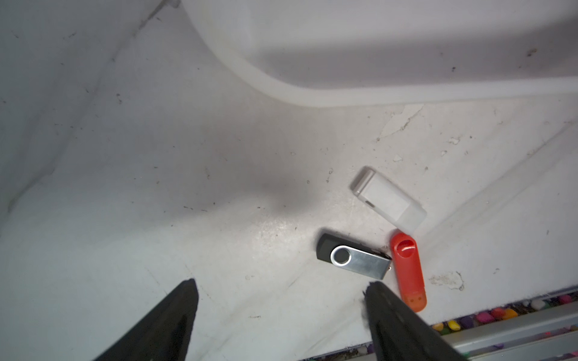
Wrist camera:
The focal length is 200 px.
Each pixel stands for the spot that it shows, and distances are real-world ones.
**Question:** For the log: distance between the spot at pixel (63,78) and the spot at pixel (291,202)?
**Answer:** 16.2 centimetres.

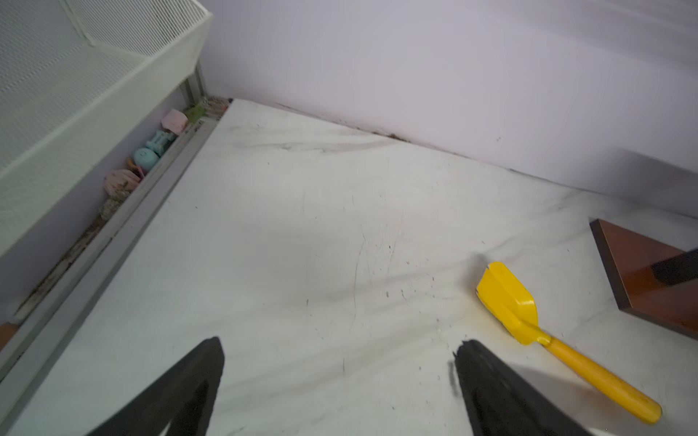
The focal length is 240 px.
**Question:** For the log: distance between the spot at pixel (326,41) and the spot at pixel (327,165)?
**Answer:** 16.9 centimetres.

